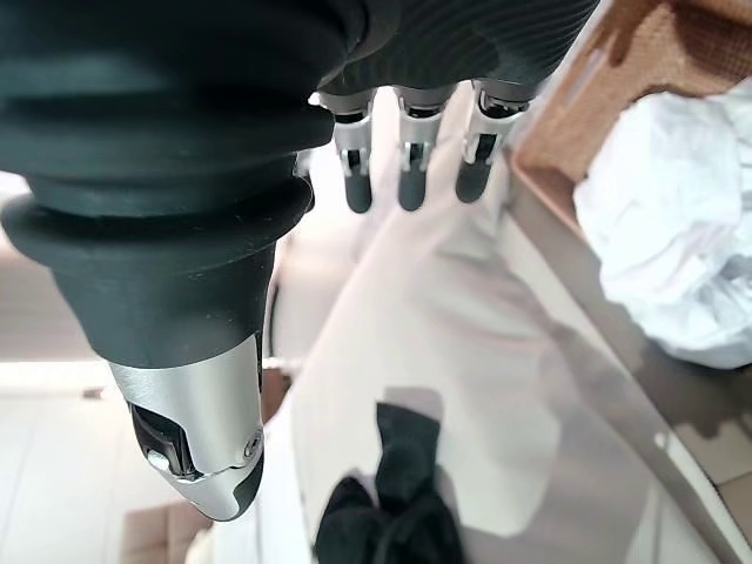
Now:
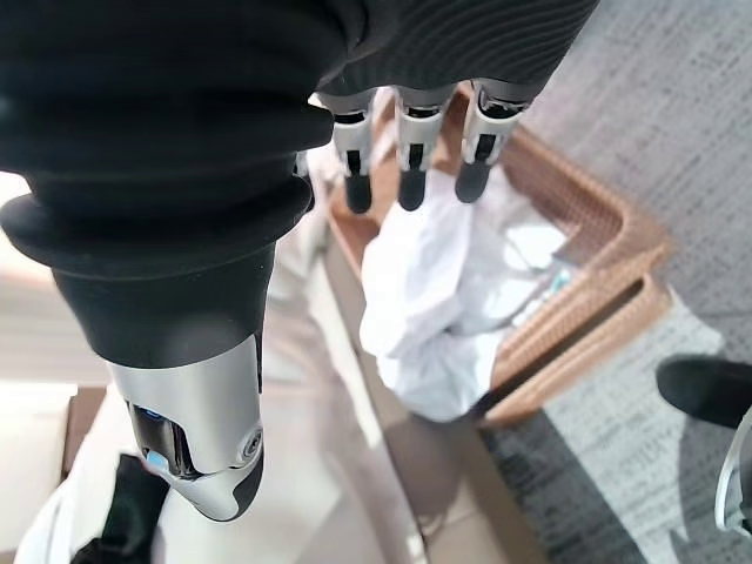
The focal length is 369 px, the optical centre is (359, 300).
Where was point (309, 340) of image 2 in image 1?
[515, 297]
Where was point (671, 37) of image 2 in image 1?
out of view
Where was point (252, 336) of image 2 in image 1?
on the gripper
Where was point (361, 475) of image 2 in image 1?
[620, 427]
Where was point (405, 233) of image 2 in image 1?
[637, 171]
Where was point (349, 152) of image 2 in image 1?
on the gripper
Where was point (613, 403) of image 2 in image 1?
out of view
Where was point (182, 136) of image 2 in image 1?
on the gripper
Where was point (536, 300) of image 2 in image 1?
out of view
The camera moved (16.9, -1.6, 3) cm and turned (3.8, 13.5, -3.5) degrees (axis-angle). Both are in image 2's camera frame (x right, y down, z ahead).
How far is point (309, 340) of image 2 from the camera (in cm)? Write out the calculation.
In image 1: (515, 297)
Lens distortion: small
With the camera's turn undone = (515, 297) rotated by (-3.8, -13.5, 3.5) degrees = (420, 327)
Parallax in x = 420 - 309 = 111 px
Pixels from centre = 420 - 359 = 61 px
Depth = (focal length * move right - pixels from centre * move ahead) / parallax = (369 * 16.9 - 61 * 3) / 111 = (6236.1 - 183) / 111 = 6053.1 / 111 = 54.5 cm
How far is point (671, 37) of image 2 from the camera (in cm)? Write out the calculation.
In image 1: out of view, so can't triangulate
Estimated depth: about 52.8 cm
